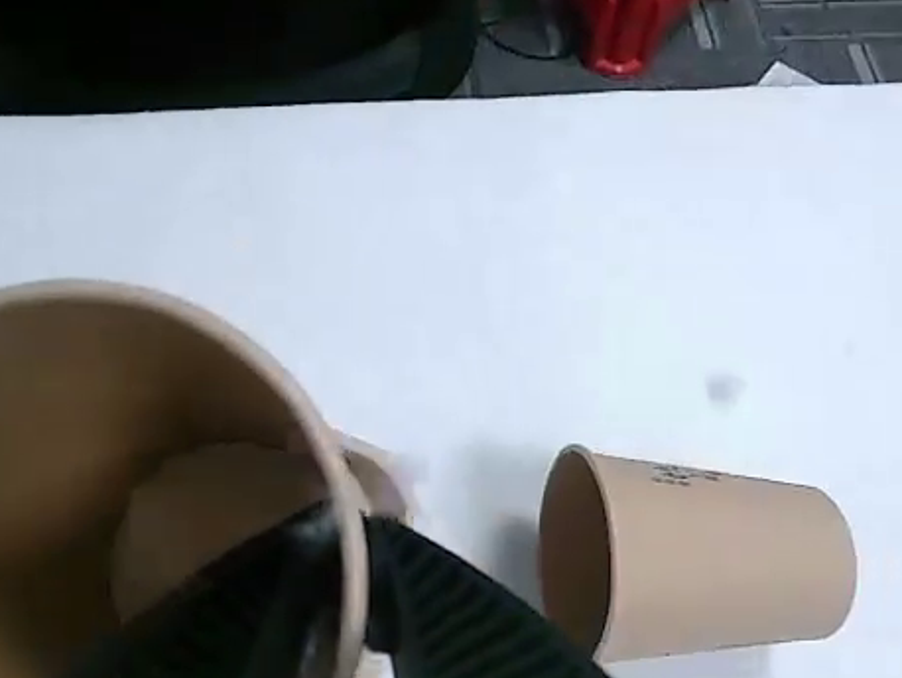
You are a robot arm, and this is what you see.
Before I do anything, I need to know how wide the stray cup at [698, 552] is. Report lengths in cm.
About 5.8 cm, judging by the image.
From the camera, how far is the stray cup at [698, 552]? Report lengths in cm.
Close to 26.5 cm.
